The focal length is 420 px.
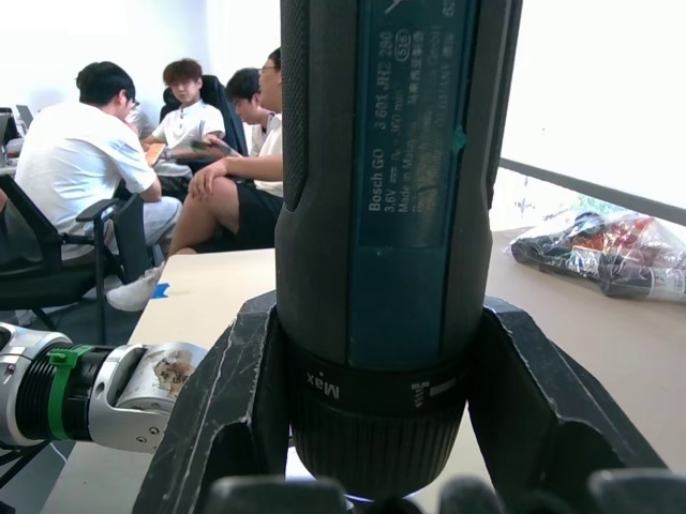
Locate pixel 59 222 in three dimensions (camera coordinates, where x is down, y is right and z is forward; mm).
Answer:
(-100, -934, 1368)

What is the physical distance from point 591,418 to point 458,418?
0.097 ft

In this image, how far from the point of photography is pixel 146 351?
26.4 cm

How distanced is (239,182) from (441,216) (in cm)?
109.7

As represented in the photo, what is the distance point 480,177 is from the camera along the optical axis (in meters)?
0.061

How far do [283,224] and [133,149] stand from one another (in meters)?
1.768

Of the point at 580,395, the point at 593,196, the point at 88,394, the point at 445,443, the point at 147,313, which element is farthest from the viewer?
the point at 593,196

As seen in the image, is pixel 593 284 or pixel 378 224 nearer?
pixel 378 224

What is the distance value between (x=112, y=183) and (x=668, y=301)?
167.4 cm

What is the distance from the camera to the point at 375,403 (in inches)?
2.76

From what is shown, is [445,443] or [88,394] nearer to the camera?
[445,443]

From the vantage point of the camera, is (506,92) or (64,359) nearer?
(506,92)

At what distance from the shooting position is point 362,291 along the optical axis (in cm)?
6.3

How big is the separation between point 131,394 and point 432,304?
0.226 meters

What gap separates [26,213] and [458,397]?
145.0cm

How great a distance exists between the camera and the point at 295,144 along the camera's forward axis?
2.47 inches

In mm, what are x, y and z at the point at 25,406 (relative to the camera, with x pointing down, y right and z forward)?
(86, -179, 234)

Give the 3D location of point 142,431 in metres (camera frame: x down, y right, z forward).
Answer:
(0.099, -0.113, 0.232)

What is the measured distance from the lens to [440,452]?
82 millimetres

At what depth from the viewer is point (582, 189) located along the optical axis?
89.6 cm

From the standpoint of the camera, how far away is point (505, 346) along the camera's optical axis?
68mm

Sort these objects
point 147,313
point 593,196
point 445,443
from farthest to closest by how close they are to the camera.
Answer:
point 593,196
point 147,313
point 445,443

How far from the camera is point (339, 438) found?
0.076m
